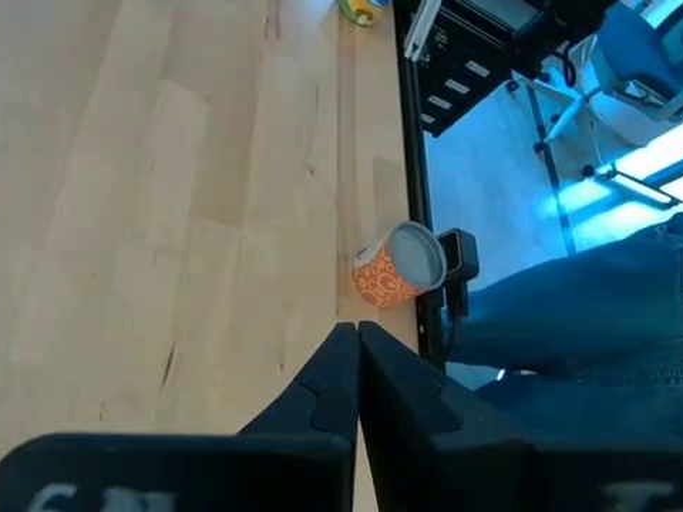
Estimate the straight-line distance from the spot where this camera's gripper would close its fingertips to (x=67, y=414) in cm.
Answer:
25.4

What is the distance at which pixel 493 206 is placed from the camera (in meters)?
2.175

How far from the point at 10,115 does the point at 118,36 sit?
0.130 meters

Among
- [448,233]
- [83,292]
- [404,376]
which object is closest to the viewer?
[404,376]

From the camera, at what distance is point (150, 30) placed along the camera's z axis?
42.3 centimetres

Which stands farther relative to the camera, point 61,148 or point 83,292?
point 61,148

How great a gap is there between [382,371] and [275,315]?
1.019 feet

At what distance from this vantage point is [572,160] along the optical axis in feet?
9.245

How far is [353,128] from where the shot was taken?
1.720ft

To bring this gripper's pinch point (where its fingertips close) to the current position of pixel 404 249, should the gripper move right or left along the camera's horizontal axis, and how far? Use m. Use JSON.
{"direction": "right", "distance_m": 0.053}

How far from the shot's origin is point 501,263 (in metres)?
2.060

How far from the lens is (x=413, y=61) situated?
0.640 m

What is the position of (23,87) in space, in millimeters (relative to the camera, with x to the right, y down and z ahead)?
(-246, -130, 337)

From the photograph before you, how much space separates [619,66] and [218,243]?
2.612 metres

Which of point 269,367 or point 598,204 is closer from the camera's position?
point 269,367

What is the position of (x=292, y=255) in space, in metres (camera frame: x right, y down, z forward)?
(-0.045, -0.001, 0.414)

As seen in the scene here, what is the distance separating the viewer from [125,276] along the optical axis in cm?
32.7

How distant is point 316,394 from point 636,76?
281.4 centimetres

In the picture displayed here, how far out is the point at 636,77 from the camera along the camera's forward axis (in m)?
2.332

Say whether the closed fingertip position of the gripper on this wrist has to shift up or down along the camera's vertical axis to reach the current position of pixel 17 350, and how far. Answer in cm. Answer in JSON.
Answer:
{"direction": "down", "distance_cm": 3.9}

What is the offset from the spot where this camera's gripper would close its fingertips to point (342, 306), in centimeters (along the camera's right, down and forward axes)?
(-0.2, 2.6, 31.2)

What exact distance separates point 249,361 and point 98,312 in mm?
116

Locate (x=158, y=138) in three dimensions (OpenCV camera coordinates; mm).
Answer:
(-157, -101, 385)

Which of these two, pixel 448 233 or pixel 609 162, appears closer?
pixel 448 233

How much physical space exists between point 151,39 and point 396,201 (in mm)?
294

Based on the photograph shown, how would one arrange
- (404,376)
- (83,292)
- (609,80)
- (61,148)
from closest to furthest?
(404,376) → (83,292) → (61,148) → (609,80)

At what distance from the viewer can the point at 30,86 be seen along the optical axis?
0.341m
